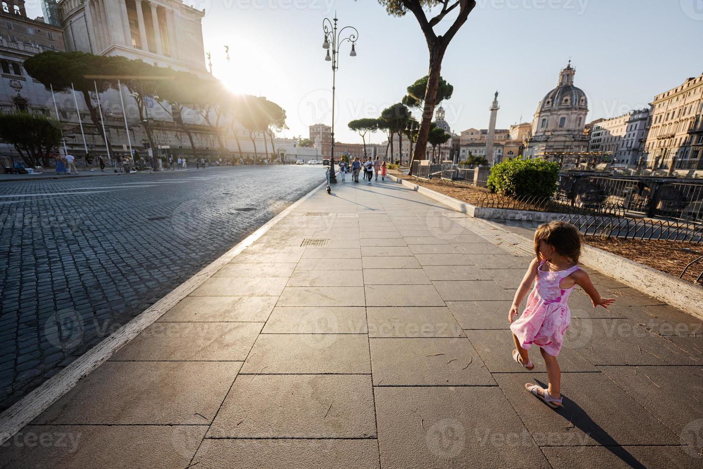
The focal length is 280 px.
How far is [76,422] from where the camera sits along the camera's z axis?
1768 mm

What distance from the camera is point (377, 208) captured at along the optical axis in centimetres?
927

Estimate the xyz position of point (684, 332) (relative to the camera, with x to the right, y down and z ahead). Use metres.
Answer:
(3.26, 0.96, 2.71)

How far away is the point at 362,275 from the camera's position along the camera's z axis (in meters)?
4.01

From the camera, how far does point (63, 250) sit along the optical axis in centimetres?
498

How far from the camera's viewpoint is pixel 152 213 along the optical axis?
8.23m

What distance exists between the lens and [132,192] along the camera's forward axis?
12688 mm

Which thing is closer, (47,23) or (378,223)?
(378,223)

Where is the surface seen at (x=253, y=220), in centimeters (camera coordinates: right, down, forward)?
(-278, -40, 781)

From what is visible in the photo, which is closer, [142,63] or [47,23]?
[142,63]

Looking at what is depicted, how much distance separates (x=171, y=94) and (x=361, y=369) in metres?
53.6

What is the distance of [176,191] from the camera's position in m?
13.5

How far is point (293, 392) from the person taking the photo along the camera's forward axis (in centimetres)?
200

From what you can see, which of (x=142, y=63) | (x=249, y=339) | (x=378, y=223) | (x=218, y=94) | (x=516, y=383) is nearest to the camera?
(x=516, y=383)

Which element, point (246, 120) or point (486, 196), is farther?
point (246, 120)

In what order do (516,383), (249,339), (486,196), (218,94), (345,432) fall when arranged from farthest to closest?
(218,94), (486,196), (249,339), (516,383), (345,432)

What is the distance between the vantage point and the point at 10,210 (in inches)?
316

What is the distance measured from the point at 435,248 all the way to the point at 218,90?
58.6 m

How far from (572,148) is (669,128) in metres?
15.2

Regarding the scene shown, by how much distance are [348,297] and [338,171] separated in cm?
3303

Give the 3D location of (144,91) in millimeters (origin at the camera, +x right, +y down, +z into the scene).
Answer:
(-28607, -19764, 38094)

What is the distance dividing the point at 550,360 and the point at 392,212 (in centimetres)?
692

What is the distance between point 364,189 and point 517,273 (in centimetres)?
1124
